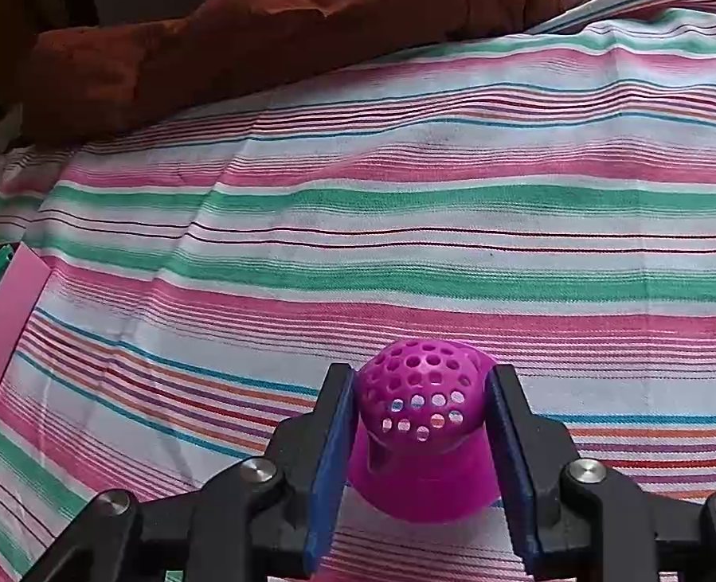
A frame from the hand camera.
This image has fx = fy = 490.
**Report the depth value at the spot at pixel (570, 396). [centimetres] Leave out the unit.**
15.0

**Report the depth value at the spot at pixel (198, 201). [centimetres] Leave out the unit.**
27.8

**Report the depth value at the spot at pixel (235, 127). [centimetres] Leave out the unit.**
31.2

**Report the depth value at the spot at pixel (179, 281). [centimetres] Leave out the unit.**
24.3

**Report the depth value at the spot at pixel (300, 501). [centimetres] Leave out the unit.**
7.8

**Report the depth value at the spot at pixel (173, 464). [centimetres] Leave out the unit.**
18.3

